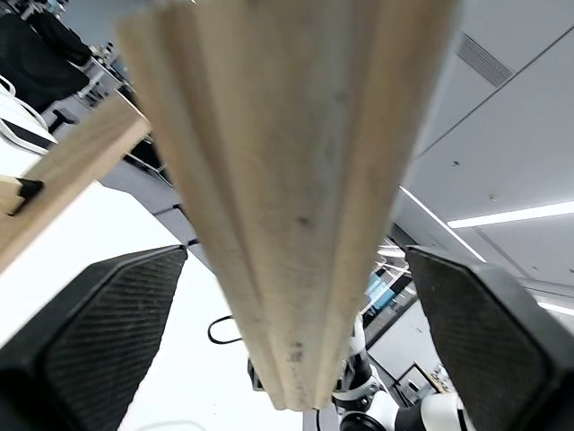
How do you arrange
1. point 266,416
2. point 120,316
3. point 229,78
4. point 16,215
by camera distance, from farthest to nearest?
point 266,416 → point 16,215 → point 120,316 → point 229,78

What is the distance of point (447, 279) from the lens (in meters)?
0.074

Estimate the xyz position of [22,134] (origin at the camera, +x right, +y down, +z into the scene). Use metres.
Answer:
(-0.559, -0.208, 0.556)

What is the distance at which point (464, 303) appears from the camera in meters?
0.066

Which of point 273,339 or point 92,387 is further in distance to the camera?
point 273,339

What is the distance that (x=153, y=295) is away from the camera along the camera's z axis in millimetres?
75

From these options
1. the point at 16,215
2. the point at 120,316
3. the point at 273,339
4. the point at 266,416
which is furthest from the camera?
the point at 266,416

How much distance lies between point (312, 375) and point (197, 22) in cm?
13.3

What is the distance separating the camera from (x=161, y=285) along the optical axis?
3.14 inches

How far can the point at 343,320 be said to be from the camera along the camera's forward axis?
0.093 m

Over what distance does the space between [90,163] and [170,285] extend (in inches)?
7.44

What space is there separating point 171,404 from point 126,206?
54.5 centimetres

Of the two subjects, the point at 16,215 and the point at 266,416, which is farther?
the point at 266,416

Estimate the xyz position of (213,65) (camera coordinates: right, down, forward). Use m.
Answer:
(-0.011, -0.023, 0.038)

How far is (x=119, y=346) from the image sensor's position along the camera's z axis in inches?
2.35

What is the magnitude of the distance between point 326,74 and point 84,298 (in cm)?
5.9

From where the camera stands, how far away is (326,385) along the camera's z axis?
0.474 feet

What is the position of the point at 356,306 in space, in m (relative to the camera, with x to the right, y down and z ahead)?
(0.021, 0.023, 0.087)

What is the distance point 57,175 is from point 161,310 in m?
0.203

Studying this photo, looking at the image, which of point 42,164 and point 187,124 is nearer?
point 187,124

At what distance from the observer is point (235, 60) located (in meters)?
0.037

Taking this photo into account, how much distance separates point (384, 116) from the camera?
4.3cm

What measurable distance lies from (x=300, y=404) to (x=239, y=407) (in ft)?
1.019
